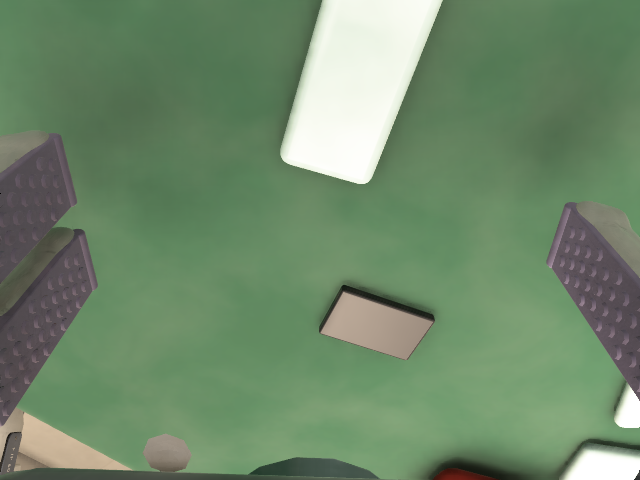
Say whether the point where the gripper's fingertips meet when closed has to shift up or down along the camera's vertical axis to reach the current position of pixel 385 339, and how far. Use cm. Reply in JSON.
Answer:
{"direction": "down", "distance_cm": 4.0}

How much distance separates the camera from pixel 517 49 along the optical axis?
13.6cm

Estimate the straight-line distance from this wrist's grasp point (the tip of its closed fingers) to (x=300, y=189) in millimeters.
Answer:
29

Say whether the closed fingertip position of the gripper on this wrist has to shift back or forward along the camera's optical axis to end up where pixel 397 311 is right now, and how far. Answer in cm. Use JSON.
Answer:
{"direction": "forward", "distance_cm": 4.7}

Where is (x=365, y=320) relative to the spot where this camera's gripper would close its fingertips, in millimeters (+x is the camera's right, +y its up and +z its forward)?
(16, -33, 50)

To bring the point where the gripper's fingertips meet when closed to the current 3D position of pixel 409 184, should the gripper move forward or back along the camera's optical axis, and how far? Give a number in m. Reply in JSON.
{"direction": "forward", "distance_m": 0.025}

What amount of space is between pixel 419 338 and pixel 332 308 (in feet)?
0.112

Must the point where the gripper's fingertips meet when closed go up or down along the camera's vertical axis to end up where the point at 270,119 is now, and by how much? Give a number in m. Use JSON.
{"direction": "up", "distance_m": 0.030}

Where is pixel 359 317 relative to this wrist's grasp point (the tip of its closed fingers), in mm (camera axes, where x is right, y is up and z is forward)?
(14, -31, 49)

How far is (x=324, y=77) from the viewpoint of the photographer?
0.134 m

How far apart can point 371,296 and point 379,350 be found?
0.024 meters

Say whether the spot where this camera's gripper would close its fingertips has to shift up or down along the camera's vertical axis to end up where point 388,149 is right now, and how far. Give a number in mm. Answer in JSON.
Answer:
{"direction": "up", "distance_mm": 22}

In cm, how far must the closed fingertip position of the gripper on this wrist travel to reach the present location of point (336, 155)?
2.4

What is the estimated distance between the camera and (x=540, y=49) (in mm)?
136

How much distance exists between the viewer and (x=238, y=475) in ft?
0.076

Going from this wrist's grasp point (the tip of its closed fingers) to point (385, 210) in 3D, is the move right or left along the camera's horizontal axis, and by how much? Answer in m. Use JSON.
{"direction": "right", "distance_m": 0.021}

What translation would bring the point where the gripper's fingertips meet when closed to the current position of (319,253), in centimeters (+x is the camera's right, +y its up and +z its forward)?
(0.0, -0.9, 3.9)

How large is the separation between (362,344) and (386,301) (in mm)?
20

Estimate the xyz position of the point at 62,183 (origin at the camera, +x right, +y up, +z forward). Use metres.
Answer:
(-0.061, 0.013, 0.122)

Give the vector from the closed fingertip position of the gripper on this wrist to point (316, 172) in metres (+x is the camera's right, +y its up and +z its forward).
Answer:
(-0.001, 0.016, 0.023)
